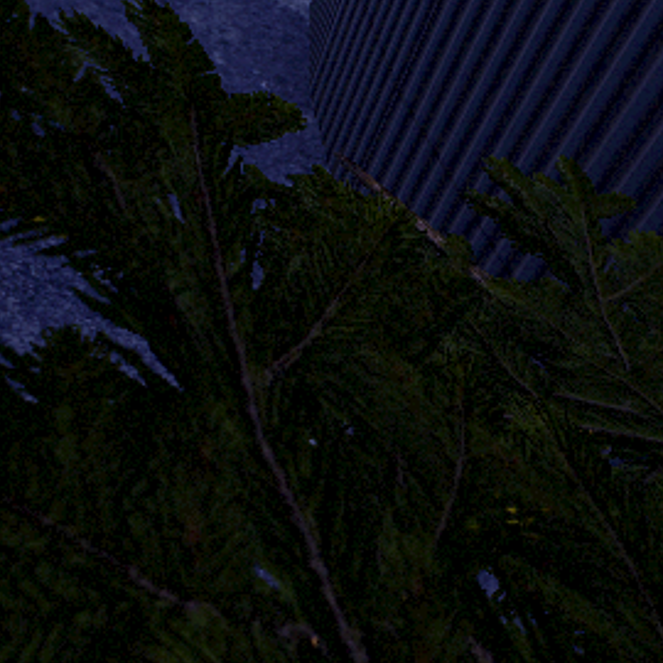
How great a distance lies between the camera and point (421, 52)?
4446 mm

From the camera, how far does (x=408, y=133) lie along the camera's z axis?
458 centimetres

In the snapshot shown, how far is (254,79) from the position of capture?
614cm

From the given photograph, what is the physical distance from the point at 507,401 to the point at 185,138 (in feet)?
3.75

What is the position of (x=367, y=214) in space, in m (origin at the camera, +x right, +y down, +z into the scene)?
(0.06, -0.16, 1.08)

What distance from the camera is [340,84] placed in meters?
5.64

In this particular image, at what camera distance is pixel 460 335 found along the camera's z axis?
6.32ft

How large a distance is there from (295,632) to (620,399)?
5.00 ft

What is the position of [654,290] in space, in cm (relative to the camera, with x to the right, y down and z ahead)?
(101, -13, 229)

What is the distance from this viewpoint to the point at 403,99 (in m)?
4.62

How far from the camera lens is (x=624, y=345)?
2039 mm

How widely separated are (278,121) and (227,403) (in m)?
0.55

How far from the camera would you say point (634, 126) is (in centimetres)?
306

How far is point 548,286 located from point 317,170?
0.71 metres

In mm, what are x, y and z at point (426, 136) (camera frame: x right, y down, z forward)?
(565, -1102, 4418)

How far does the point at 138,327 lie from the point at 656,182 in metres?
2.83

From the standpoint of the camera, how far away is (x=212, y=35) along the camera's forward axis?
6363mm

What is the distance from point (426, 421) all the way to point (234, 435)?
0.20 meters
